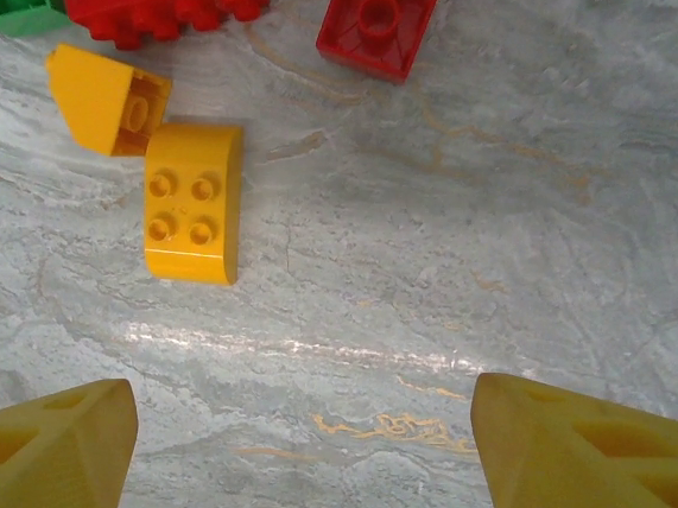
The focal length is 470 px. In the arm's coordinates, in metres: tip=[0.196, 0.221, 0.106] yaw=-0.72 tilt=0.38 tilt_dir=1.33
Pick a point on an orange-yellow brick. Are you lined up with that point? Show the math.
Orange-yellow brick: pixel (194, 204)
Spot straight below the gripper: (346, 288)
Offset right in the image: about -0.052 m
Offset up in the image: about 0.035 m
Image right, in the arm's axes = (cos(yaw), sin(yaw)) = (cos(-0.72), sin(-0.72)) = (0.752, -0.659)
Image up, in the arm's axes = (-sin(yaw), cos(yaw)) = (0.659, 0.752)
Move = offset right * image right + offset up * image up = -0.052 * (0.752, -0.659) + 0.035 * (0.659, 0.752) = (-0.016, 0.061) m
Goal = tip + move = (0.196, 0.221) + (-0.016, 0.061) = (0.180, 0.282) m
Distance to move = sqrt((-0.016)^2 + 0.061^2) = 0.063 m
Lined up (within 0.02 m)? 0.063 >= 0.02, so no
